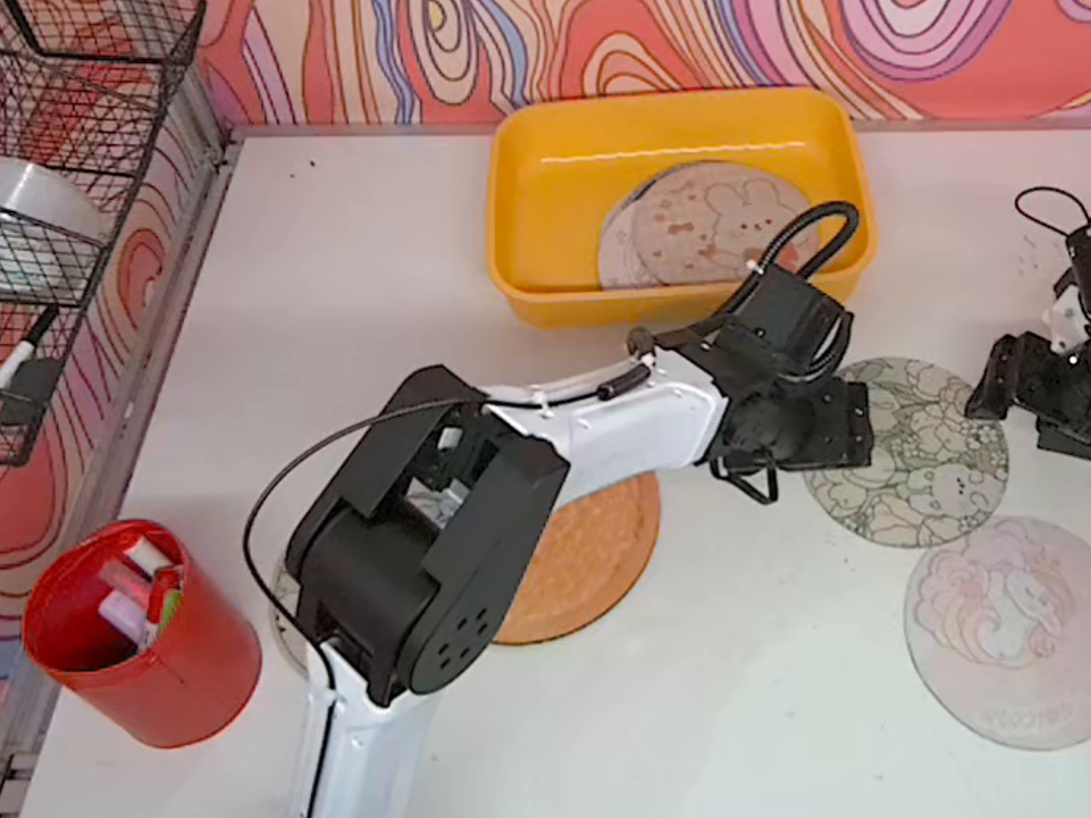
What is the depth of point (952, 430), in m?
1.000
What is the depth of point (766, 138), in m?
1.204
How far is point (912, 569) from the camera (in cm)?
92.3
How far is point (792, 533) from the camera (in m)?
0.943
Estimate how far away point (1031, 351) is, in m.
0.905
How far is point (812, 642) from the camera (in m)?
0.890
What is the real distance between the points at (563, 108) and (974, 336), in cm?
48.7
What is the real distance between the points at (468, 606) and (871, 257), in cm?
59.5
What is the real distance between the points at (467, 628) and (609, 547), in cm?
41.0
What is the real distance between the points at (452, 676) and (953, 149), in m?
0.829
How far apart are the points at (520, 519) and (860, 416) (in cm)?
41.5
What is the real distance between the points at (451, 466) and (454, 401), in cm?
3.6
